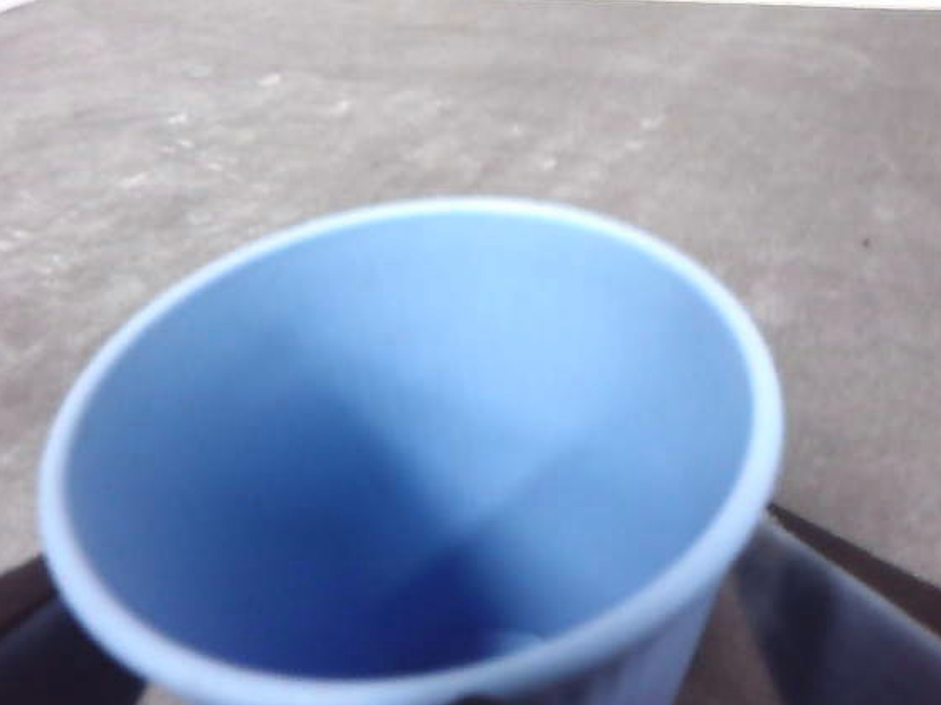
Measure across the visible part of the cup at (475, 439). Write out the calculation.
Actual span ≈ 7.8 cm
Opposite edges: (61, 597), (756, 333)
Apparent span = sqrt((756 - 61)^2 + (597 - 333)^2) = 743 px
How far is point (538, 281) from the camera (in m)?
0.118
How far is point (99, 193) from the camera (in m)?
0.394
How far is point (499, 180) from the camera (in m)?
0.361
